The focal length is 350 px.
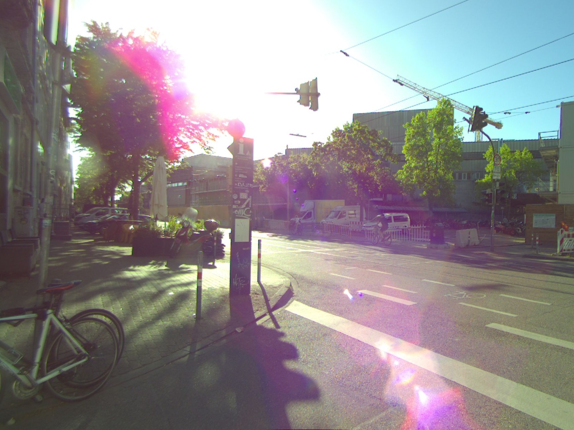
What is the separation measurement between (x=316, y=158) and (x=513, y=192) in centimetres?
3676

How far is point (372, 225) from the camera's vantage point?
25.4 metres

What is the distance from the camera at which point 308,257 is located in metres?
12.8

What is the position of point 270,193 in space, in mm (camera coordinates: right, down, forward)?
(-2520, -3243, 55246)

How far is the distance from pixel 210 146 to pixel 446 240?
1718cm

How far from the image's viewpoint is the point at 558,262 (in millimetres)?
12206

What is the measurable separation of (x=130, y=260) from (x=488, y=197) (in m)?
17.1

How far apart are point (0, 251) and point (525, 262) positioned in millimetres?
14674

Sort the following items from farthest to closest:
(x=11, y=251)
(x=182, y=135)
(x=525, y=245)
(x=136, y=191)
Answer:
(x=182, y=135) > (x=136, y=191) > (x=525, y=245) > (x=11, y=251)

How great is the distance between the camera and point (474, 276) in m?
9.00

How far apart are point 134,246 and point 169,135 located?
518 inches

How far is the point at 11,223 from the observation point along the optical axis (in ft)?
29.5

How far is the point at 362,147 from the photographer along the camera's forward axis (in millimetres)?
30743

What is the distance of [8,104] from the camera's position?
8.24m

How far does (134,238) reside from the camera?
1155cm

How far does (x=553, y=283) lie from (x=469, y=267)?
103 inches

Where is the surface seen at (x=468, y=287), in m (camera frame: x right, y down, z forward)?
(3.97, 1.52, 7.45)

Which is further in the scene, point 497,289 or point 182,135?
point 182,135

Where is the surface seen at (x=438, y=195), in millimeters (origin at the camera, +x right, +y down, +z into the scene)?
(18840, -2324, 42669)

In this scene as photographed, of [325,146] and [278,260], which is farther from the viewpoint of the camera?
[325,146]

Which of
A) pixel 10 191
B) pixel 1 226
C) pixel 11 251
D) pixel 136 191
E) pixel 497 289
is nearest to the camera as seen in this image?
pixel 11 251

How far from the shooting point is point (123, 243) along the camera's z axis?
51.2 ft

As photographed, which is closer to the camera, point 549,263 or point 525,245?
point 549,263
